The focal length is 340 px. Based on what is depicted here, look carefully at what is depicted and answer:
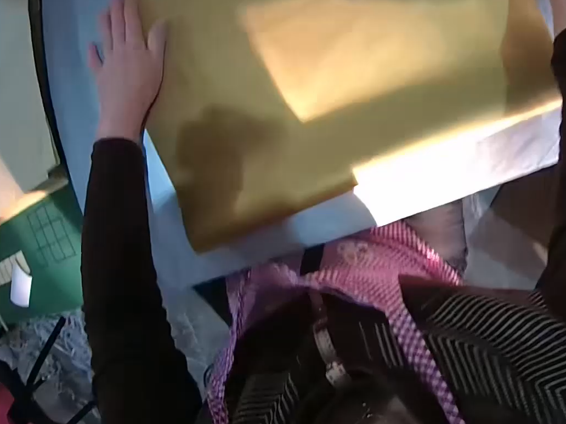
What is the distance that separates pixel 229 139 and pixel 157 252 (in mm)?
171

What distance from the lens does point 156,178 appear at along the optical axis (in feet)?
1.27

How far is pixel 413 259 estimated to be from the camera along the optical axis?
43.0cm

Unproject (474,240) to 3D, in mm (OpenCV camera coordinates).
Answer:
(587, 93, 922)

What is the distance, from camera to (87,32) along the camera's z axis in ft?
1.17

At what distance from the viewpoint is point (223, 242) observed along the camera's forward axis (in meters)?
0.39

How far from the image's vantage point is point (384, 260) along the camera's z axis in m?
0.42

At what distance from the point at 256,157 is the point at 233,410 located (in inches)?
9.63

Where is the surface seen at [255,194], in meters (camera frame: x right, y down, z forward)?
(-0.029, -0.019, 0.363)

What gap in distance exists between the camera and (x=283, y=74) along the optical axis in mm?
334

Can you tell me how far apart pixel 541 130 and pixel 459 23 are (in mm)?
182

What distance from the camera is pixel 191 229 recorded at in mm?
390

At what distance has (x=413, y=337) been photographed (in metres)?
0.20

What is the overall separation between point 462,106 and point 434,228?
7.55 inches

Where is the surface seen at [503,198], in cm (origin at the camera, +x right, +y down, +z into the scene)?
(63.0, -3.9, 82.1)

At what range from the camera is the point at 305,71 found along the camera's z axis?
1.082 feet
